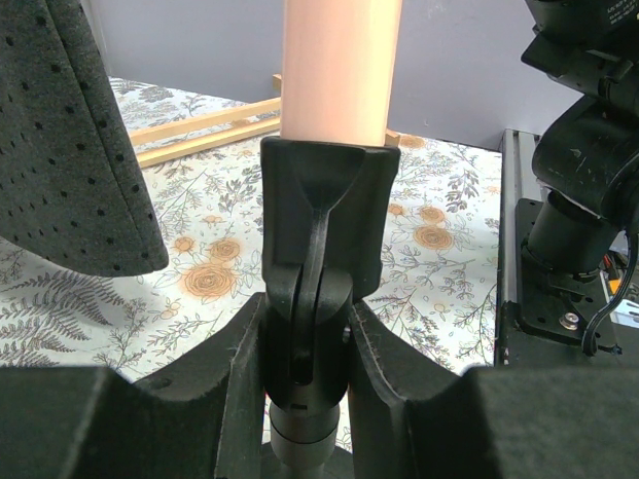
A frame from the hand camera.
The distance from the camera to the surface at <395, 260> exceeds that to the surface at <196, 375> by 33.4 cm.
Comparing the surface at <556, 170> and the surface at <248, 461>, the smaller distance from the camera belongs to the surface at <248, 461>.
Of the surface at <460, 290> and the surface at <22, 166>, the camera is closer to the surface at <22, 166>.
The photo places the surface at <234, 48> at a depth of 72.0 cm.
